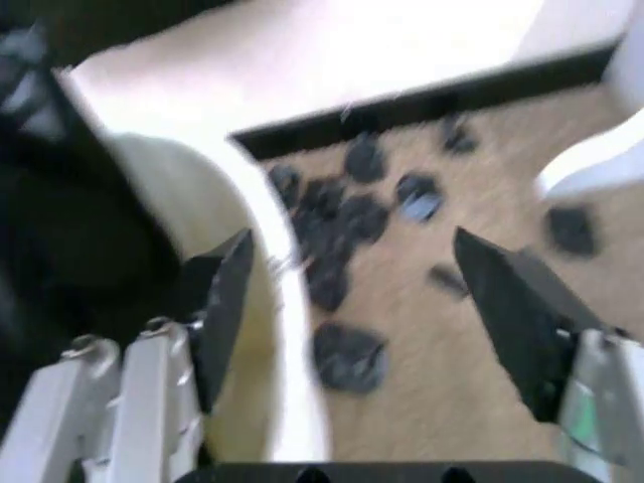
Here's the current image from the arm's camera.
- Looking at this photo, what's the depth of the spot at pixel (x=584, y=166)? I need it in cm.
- 40 cm.
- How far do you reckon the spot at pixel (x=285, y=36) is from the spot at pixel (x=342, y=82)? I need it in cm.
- 10 cm.
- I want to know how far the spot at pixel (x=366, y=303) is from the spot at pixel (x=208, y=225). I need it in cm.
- 23 cm.
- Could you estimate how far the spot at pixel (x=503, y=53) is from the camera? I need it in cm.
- 46 cm.
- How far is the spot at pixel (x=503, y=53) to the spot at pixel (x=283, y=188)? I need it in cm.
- 35 cm.
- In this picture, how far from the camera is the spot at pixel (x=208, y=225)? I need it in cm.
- 27 cm.
